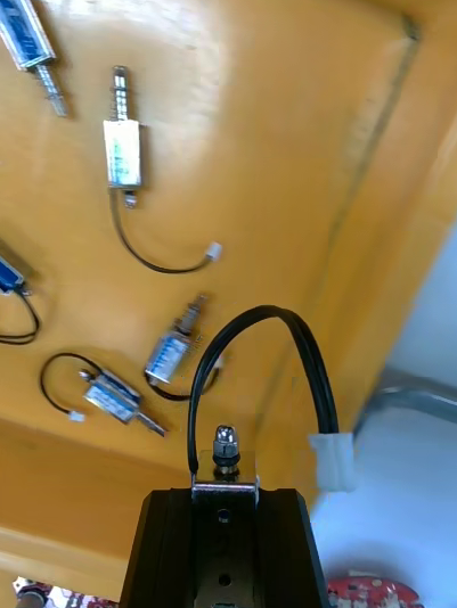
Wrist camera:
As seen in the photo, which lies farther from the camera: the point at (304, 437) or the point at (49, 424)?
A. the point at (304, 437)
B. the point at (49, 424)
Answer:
B
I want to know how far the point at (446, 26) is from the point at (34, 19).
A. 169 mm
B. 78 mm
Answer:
A
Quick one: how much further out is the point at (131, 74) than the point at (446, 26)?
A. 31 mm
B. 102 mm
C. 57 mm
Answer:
A
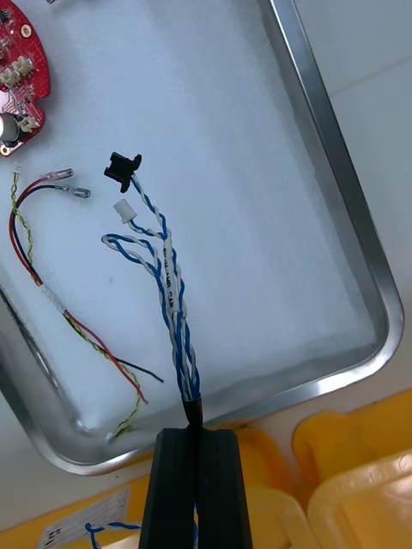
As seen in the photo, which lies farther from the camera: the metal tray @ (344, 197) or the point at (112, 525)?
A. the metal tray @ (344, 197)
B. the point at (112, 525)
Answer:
B
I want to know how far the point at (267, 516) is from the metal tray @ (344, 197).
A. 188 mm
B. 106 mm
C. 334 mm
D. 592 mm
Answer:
A
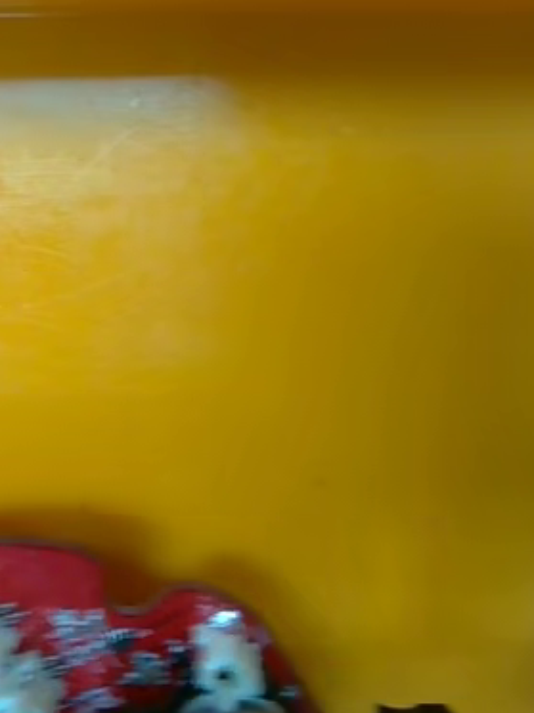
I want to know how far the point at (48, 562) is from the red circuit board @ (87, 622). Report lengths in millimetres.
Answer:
10 mm
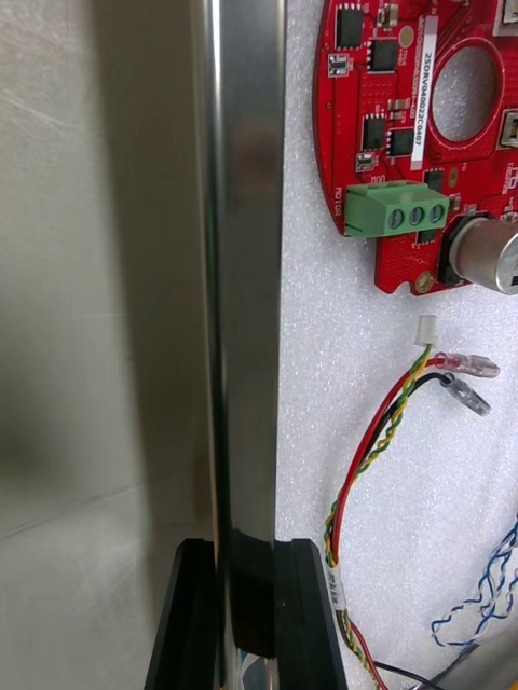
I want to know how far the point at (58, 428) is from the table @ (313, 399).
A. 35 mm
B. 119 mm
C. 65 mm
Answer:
C
